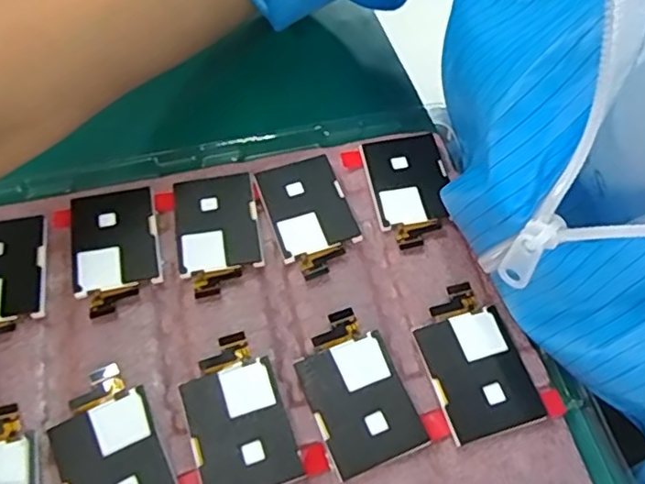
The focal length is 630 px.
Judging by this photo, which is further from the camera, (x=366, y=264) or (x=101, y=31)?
(x=366, y=264)

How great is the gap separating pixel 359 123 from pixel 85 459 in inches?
7.57

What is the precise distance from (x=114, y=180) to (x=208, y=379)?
0.12 m

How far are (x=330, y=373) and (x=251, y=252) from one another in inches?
2.45

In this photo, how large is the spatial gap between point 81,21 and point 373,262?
5.75 inches

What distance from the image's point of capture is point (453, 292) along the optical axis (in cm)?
25.3

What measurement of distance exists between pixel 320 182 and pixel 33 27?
0.419 feet

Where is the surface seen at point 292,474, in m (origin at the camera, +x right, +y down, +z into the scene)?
(-0.010, 0.080, 0.216)

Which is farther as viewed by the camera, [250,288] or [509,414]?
[250,288]

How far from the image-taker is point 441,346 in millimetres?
240

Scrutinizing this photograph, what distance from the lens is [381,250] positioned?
0.27 m

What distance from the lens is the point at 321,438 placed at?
228 mm

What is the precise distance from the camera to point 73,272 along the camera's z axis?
10.14 inches

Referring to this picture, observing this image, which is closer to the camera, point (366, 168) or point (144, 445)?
point (144, 445)

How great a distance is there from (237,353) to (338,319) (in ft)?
0.14

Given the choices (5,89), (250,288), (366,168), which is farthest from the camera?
(366,168)

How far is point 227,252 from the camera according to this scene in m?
0.26

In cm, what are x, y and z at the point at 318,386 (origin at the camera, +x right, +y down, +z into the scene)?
(-0.2, 5.4, 23.3)

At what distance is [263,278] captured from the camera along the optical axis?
0.865ft

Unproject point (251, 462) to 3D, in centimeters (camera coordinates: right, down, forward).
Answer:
(-2.5, 7.7, 21.8)

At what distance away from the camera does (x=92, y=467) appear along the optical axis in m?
0.22

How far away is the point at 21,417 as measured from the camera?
0.23 meters

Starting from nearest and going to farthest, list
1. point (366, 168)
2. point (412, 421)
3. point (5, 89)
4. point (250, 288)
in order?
point (5, 89), point (412, 421), point (250, 288), point (366, 168)
